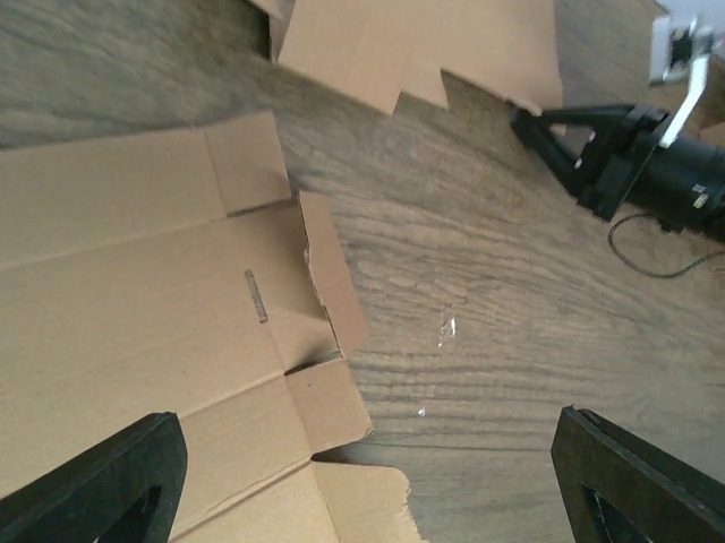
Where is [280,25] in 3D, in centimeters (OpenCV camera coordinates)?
(-4.9, -14.0, 24.7)

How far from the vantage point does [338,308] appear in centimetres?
23.5

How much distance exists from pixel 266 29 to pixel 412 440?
27.3cm

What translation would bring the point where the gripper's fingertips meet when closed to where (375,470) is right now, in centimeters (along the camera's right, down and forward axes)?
(0.4, 7.0, 14.2)

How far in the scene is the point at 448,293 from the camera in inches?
12.46

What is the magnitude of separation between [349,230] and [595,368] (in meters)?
0.266

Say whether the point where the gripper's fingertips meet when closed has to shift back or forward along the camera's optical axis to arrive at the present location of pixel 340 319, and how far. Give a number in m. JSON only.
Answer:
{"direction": "forward", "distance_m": 0.136}

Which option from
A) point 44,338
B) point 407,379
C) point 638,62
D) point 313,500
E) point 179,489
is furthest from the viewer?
point 638,62

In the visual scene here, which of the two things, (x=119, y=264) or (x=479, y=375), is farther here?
(x=479, y=375)

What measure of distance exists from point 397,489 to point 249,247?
0.507ft

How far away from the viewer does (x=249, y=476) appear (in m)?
0.232

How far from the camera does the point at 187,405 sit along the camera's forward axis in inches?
8.73

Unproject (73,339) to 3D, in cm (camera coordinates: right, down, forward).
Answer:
(-13.4, 3.0, 20.1)

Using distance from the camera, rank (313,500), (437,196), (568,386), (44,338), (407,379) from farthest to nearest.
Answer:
1. (568,386)
2. (437,196)
3. (407,379)
4. (313,500)
5. (44,338)

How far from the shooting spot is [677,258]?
1.614 feet

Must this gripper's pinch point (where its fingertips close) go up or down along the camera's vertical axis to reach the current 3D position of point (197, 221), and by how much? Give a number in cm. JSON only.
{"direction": "up", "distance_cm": 6.4}

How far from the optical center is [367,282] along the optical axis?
28.4 cm

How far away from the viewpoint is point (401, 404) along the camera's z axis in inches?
11.25

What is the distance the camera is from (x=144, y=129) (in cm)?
22.7

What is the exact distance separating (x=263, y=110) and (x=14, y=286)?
6.12 inches

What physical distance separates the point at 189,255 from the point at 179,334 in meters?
0.041

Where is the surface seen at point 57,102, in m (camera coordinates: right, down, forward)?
(-0.147, -0.082, 0.209)

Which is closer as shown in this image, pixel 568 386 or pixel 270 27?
pixel 270 27

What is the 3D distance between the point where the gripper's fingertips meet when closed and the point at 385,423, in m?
0.193

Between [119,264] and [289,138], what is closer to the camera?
[119,264]

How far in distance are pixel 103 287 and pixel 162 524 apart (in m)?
0.156

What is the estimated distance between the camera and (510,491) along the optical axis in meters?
0.324
